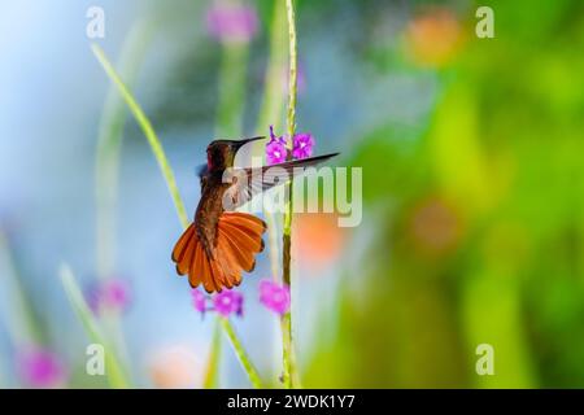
What's the actual width across the green stem at (158, 158) (centimeters)? about 0.4 centimeters
Range to the hummingbird at (227, 226) (centimeters)? about 57.5 centimeters
What length does the hummingbird at (227, 226) have (centimeters)? about 7.8 centimeters
Where along the depth axis is the green stem at (158, 158), counting from the camera (centimeters)? about 61.9 centimeters
